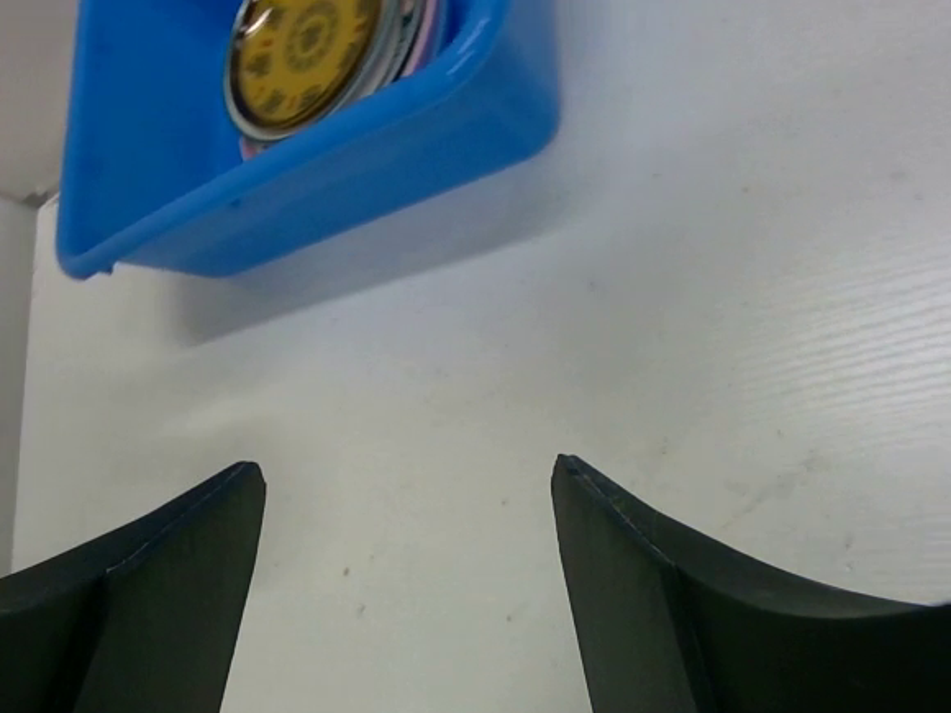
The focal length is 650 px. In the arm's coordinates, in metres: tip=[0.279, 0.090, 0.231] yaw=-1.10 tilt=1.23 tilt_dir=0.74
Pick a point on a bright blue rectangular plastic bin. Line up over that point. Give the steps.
Bright blue rectangular plastic bin: pixel (497, 92)
Going straight down, the gripper lands at: (682, 515)
Offset right in the image ≈ -0.046 m
Offset up in the image ≈ 0.213 m
Image right, in the arm's axes = (cos(yaw), sin(yaw)) = (cos(-1.10), sin(-1.10)) = (0.454, -0.891)
Image up, in the arm's axes = (-sin(yaw), cos(yaw)) = (0.891, 0.454)
Move = offset right × image right + offset up × image up = -0.046 × (0.454, -0.891) + 0.213 × (0.891, 0.454) = (0.169, 0.138) m
Goal = tip + move = (0.279, 0.090) + (0.169, 0.138) = (0.448, 0.228) m
Length of the move = √(0.169² + 0.138²) = 0.218 m
Already lined up (within 0.02 m)? 0.218 ≥ 0.02, so no
